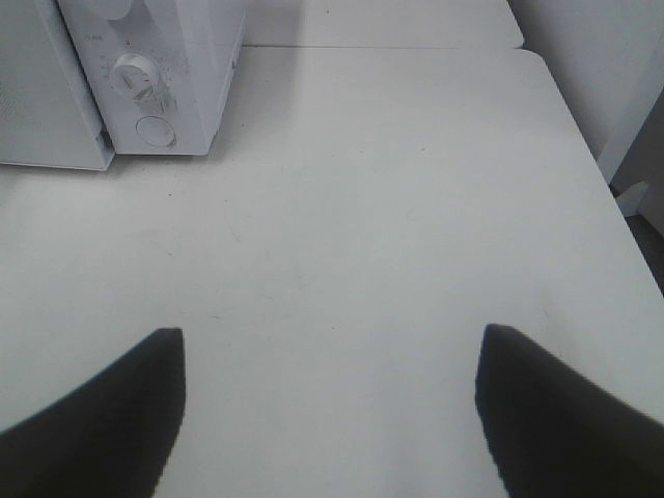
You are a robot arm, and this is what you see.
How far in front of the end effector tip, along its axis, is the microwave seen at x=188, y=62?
37.0 cm.
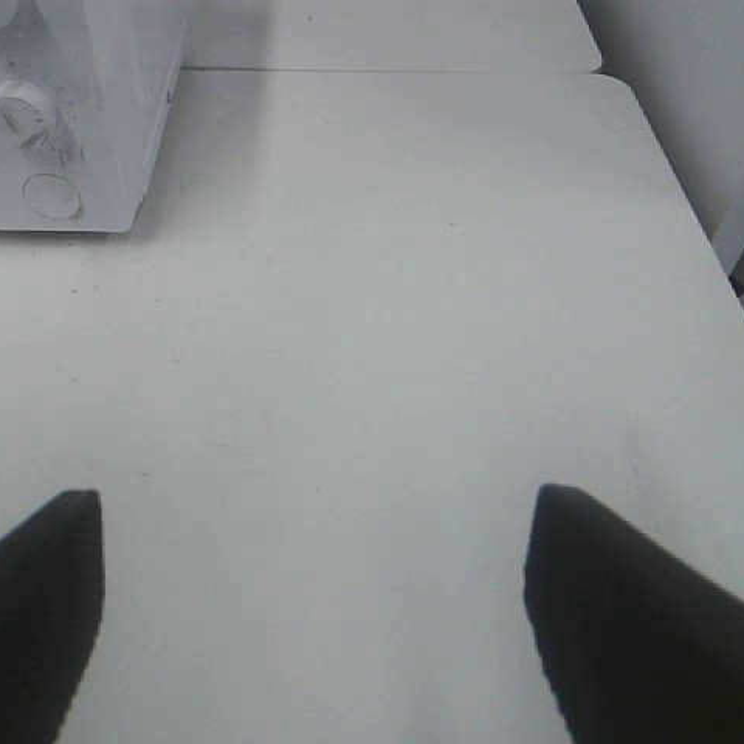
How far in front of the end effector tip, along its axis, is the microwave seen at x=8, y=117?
35.9 cm.
